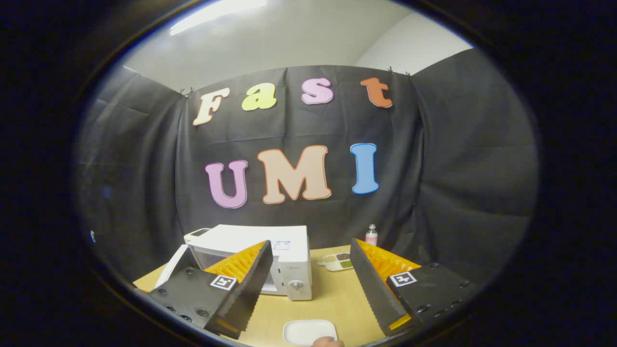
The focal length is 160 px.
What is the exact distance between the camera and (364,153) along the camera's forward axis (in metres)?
0.843

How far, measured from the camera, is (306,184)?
84.0 centimetres

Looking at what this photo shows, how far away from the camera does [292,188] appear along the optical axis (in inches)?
32.89

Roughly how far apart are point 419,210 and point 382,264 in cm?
102.9

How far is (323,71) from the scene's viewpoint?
2.766 feet

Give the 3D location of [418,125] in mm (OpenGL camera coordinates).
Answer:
(746, 397, -805)

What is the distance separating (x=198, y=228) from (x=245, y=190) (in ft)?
1.579

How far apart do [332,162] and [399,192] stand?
48.6cm

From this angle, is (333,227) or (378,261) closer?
(378,261)

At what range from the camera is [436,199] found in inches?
27.15

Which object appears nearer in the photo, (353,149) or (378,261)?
(378,261)

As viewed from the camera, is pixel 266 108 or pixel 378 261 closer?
pixel 378 261

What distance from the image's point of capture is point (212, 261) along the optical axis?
41.7 centimetres

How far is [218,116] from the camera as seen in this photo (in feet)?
2.673

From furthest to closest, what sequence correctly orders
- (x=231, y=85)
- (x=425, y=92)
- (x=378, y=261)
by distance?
(x=231, y=85) > (x=425, y=92) > (x=378, y=261)

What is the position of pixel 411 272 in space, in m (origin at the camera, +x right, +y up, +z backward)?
(0.064, -0.067, -0.062)

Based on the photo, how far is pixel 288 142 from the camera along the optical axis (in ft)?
2.748

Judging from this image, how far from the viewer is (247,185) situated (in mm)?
821

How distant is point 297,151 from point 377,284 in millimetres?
814

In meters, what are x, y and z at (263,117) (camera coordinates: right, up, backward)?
(-0.273, 0.402, -0.830)

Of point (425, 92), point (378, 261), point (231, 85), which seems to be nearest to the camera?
point (378, 261)

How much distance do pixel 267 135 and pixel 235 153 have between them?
22.0cm

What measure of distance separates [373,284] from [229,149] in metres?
0.942
